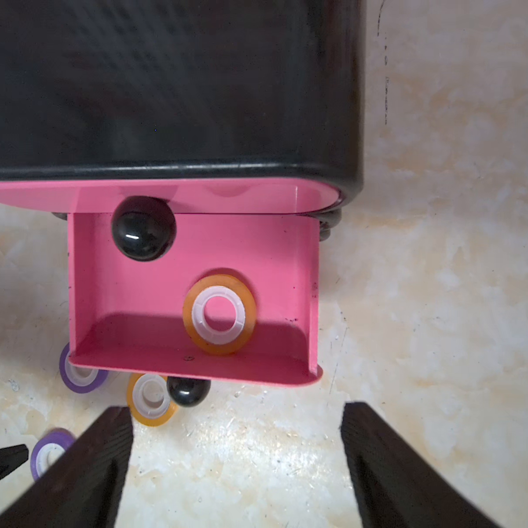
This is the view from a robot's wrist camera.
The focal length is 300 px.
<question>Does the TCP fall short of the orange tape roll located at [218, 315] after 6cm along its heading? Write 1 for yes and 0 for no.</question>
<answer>1</answer>
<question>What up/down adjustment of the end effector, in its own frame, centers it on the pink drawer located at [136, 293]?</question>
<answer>3.9cm down</answer>
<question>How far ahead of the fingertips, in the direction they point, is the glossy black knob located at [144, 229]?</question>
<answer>6.6cm</answer>
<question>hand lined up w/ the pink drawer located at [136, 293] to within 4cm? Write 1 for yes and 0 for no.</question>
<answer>0</answer>
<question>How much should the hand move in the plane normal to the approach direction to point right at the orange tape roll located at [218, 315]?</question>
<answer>1.1cm to the left; 4.6cm down</answer>
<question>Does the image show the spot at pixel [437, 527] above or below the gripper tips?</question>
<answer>below</answer>
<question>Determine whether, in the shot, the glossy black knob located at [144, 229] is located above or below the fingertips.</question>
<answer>above</answer>
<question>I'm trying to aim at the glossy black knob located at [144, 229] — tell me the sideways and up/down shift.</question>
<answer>4.2cm to the left; 3.8cm up</answer>
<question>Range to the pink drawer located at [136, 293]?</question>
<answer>23.4cm</answer>
